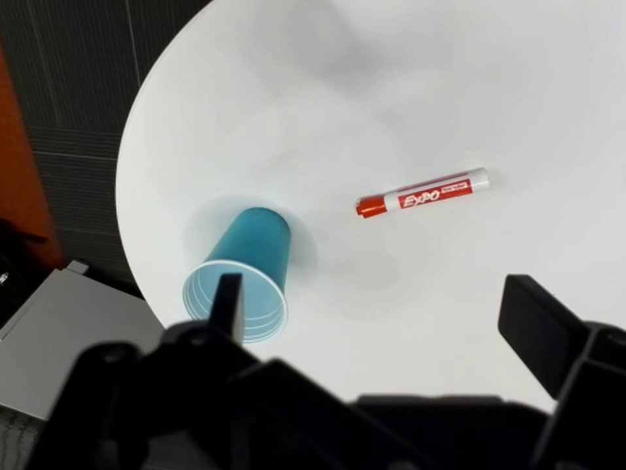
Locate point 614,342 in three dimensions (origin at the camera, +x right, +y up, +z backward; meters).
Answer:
(0.071, -0.025, -0.118)

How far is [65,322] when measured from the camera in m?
1.23

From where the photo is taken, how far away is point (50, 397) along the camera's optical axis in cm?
107.0

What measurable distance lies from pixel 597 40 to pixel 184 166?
14.27 inches

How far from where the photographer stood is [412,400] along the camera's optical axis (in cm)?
9.8

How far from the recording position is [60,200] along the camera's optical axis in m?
1.31

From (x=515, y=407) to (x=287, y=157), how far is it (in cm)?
37.7

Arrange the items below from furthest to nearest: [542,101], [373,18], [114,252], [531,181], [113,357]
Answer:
1. [114,252]
2. [531,181]
3. [542,101]
4. [373,18]
5. [113,357]

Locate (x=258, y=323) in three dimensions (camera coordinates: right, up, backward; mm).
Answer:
(-50, -81, -437)

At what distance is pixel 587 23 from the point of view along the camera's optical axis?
1.217ft

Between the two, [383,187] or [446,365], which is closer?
[383,187]

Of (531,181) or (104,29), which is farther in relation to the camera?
(104,29)

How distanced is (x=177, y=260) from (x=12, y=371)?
814 millimetres

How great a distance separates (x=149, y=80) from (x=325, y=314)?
1.032 ft

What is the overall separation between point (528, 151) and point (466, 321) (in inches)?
8.04

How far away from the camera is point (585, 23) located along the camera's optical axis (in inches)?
14.60

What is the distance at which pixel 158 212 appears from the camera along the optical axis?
50.4 cm

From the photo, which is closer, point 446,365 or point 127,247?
point 127,247

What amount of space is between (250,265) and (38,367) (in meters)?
0.98

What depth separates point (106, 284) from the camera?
4.817 ft

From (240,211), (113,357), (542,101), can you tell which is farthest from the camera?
(240,211)

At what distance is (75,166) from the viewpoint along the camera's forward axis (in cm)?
125.3

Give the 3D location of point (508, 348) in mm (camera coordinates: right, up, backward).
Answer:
(220, -128, -558)
